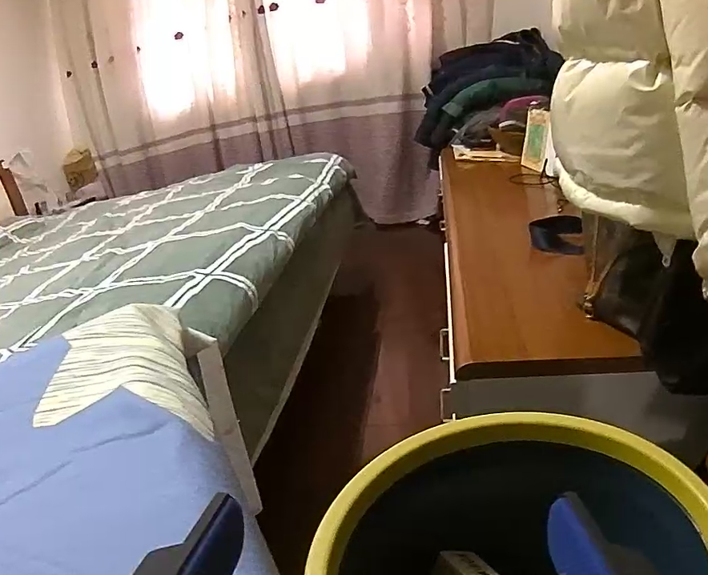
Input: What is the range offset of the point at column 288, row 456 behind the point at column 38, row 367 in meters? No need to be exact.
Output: 1.1
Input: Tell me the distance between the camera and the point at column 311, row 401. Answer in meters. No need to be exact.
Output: 1.7
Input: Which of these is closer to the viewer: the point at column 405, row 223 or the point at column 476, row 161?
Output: point at column 476, row 161
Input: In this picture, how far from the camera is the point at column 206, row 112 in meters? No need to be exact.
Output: 2.9
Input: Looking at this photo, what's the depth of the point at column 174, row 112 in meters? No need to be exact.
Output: 2.9
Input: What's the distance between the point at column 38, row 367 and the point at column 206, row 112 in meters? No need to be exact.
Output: 2.9
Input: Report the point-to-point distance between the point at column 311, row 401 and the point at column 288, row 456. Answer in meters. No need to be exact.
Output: 0.3
